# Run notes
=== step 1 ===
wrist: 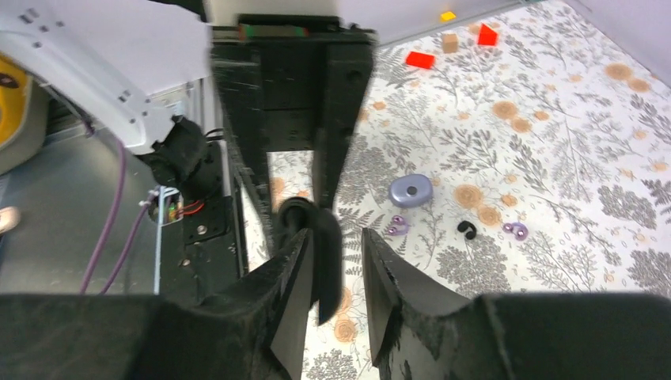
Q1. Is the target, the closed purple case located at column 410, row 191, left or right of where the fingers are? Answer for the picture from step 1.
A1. right

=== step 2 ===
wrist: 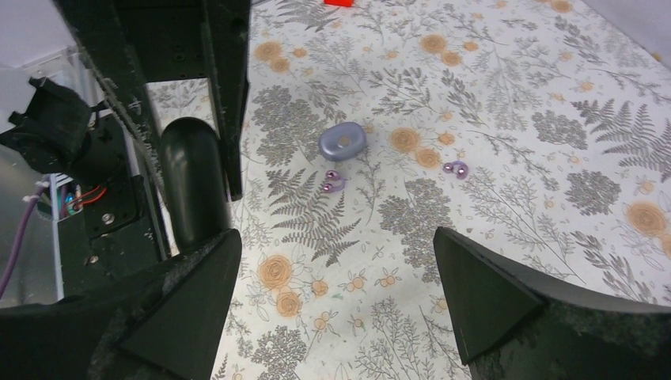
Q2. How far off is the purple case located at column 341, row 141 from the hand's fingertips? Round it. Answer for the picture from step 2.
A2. 30 centimetres

